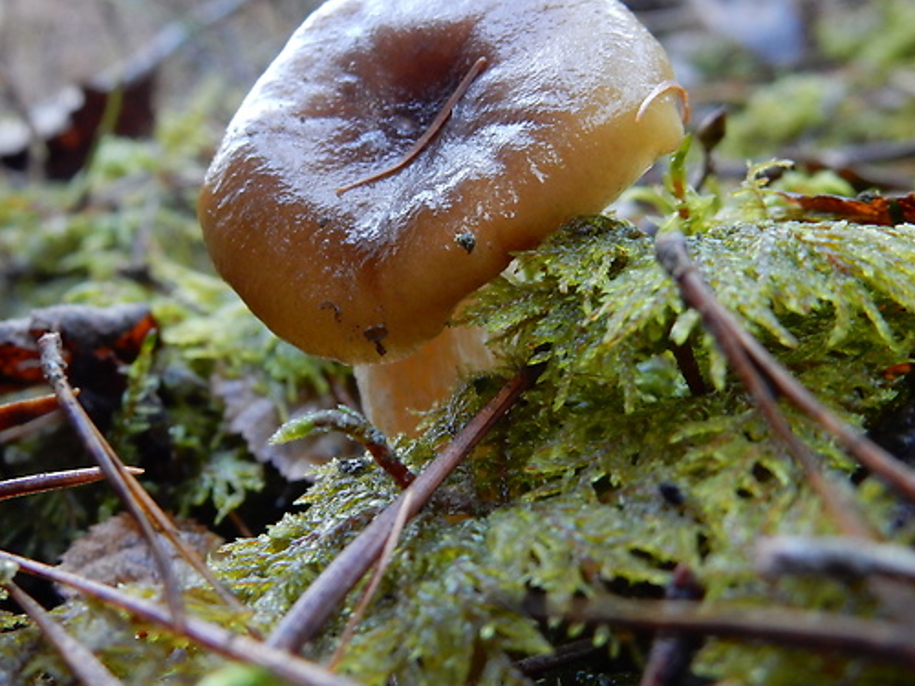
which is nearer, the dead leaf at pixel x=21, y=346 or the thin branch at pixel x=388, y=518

thin branch

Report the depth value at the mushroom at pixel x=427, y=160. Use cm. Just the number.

10.5

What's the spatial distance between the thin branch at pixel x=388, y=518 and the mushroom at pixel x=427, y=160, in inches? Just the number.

1.4

